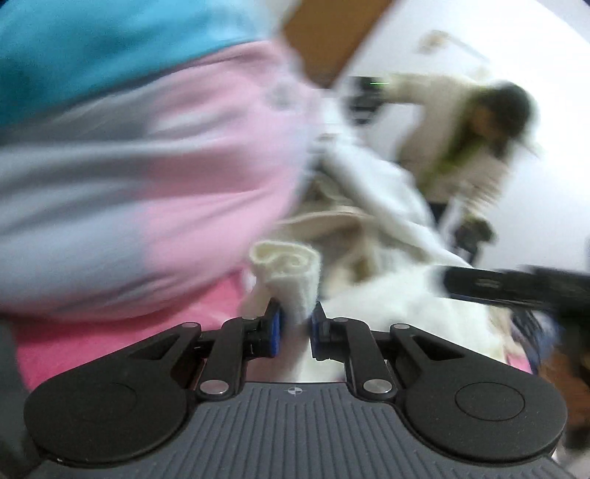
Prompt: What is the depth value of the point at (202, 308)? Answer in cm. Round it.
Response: The photo places the point at (202, 308) at a depth of 21 centimetres.

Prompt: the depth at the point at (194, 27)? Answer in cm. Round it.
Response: From the viewpoint of this photo, the point at (194, 27) is 11 centimetres away.

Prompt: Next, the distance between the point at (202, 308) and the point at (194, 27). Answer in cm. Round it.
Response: A straight line from the point at (202, 308) to the point at (194, 27) would be 20 centimetres long.

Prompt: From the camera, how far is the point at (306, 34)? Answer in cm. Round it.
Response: The point at (306, 34) appears at a camera distance of 185 centimetres.

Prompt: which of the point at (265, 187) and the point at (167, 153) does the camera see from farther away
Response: Comparing how far the point at (265, 187) and the point at (167, 153) are from the camera, the farther is the point at (265, 187).

